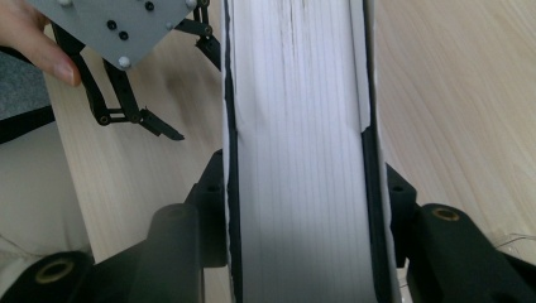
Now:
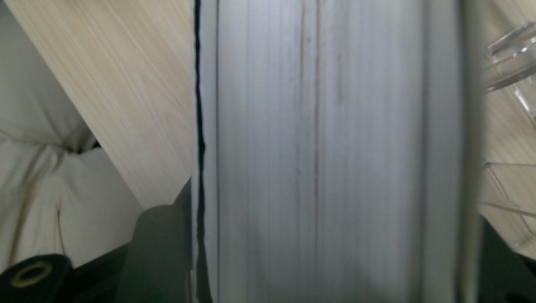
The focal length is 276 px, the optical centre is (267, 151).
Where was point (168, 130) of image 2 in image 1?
out of view
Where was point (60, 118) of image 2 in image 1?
[78, 236]
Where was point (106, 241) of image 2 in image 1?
out of view
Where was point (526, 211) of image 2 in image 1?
out of view
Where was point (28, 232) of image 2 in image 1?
out of view
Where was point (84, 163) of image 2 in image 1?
hidden
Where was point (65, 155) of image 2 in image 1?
hidden
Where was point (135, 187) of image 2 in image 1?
out of view
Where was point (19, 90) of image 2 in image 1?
[49, 210]
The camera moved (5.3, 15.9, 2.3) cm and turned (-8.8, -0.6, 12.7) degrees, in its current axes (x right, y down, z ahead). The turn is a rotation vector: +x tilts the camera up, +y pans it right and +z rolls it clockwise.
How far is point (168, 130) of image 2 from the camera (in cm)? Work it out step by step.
Match in image 1: out of view, so can't triangulate
Estimated depth ≈ 25.9 cm
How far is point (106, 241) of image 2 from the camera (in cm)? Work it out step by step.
Match in image 1: out of view, so can't triangulate
Estimated depth ≈ 32.7 cm
